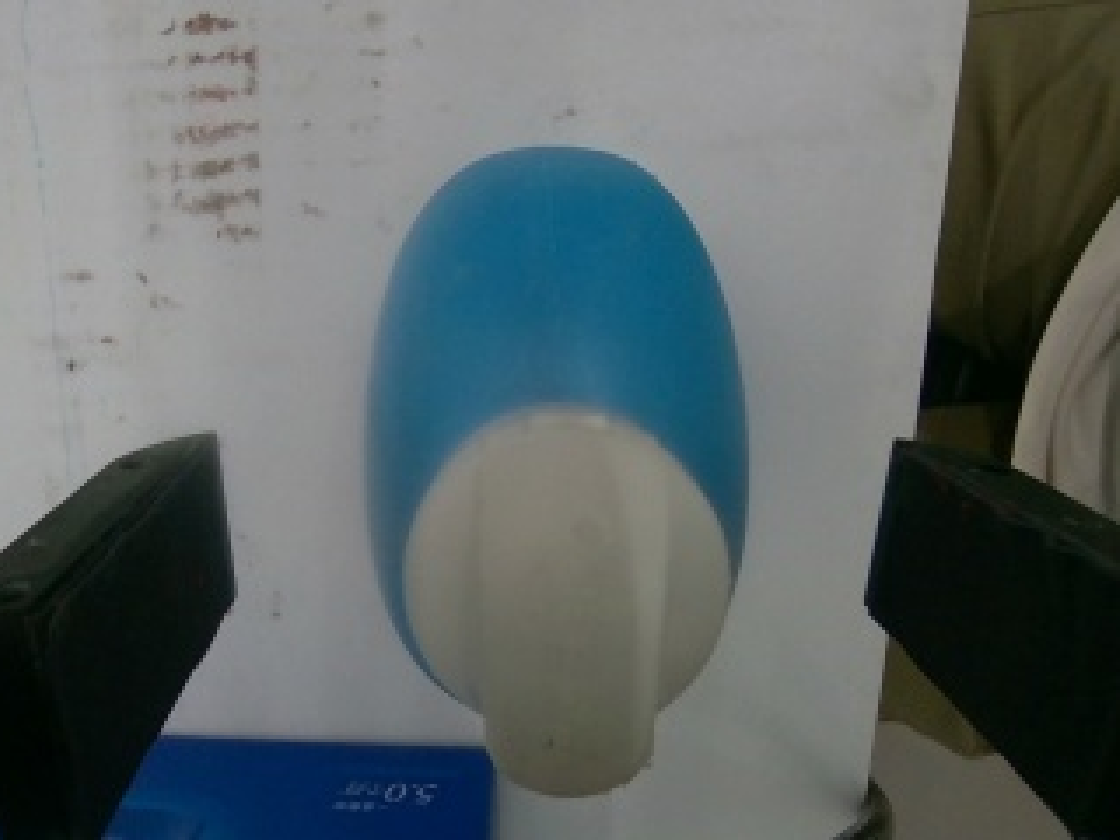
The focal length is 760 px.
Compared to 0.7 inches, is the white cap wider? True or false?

True

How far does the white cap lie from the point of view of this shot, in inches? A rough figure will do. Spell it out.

Three inches

